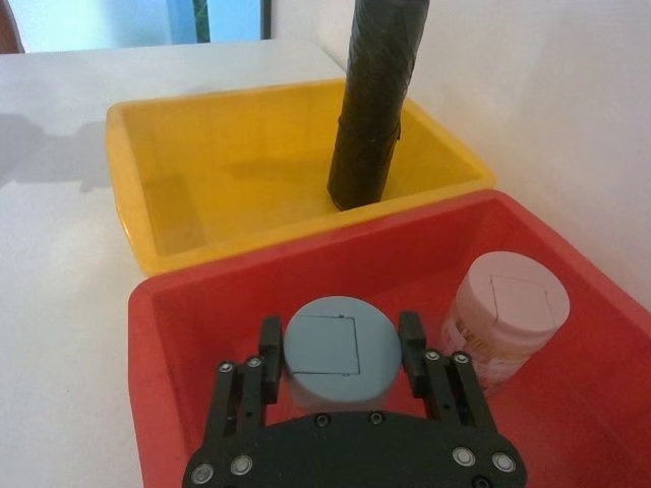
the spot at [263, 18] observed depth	77.9 cm.
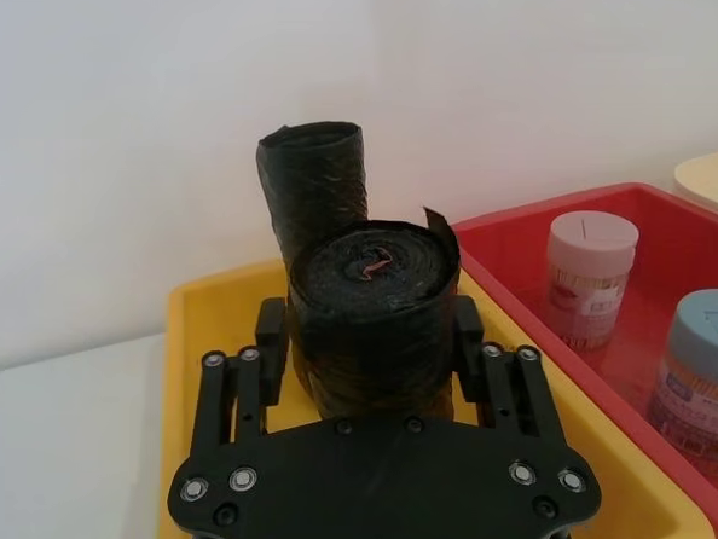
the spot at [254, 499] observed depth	10.1 cm.
